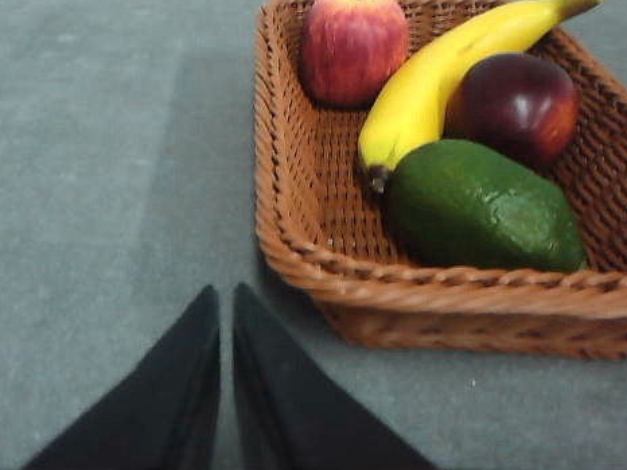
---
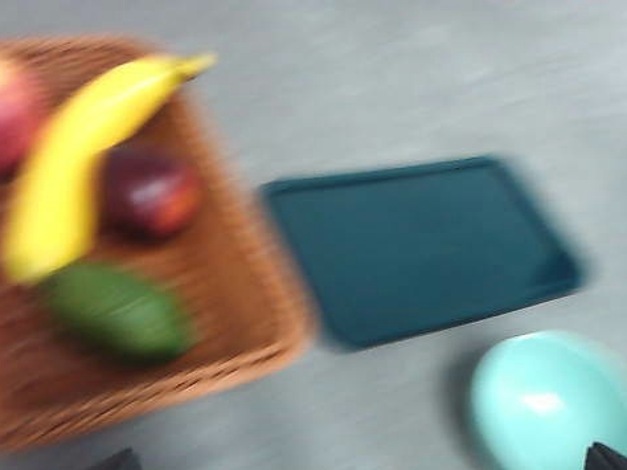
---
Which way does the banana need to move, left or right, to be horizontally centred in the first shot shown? Left
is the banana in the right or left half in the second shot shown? Left
